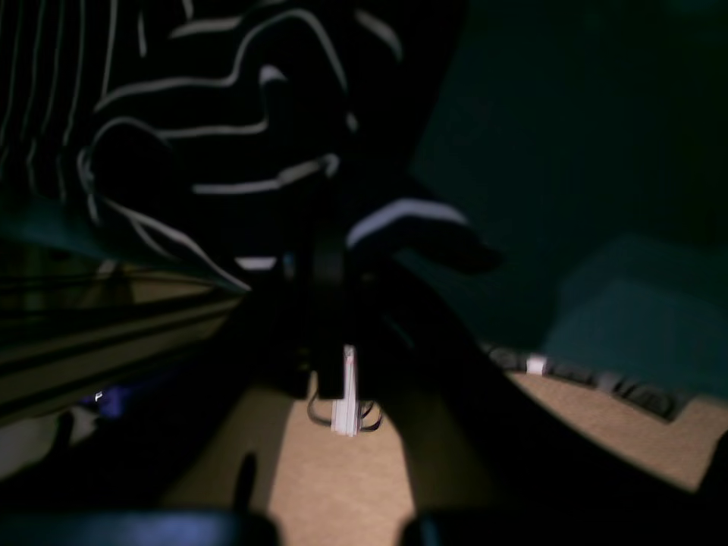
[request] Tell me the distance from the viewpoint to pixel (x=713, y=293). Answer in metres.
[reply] Roughly 0.142 metres.
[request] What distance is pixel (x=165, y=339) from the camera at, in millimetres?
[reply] Estimated at 384 millimetres.
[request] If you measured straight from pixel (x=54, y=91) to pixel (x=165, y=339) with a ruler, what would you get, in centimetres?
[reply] Looks like 22.0 centimetres.
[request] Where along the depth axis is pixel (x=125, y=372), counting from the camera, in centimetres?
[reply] I'd say 35.2 centimetres.
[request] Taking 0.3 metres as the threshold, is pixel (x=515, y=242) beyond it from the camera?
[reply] nope
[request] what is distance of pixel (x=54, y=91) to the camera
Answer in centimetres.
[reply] Around 26.6 centimetres.
